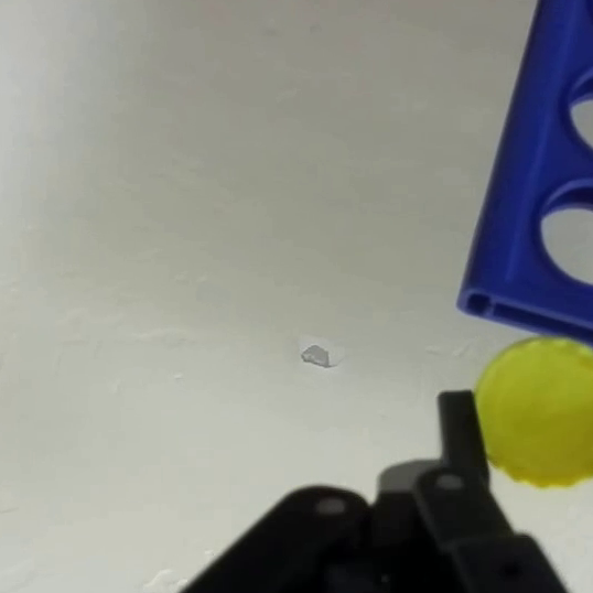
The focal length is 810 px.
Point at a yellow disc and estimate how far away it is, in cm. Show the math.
Position in the image: (551, 406)
Edges: (536, 337), (567, 486)
Apparent span = √((567 - 536)² + (486 - 337)²) = 152 px
Actual span ≈ 3.0 cm
Distance from the camera = focal length × actual span / apparent span = 810 × 3.0 / 152 = 16.0 cm
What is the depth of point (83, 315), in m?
0.350
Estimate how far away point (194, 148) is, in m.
0.377
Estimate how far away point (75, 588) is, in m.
0.321
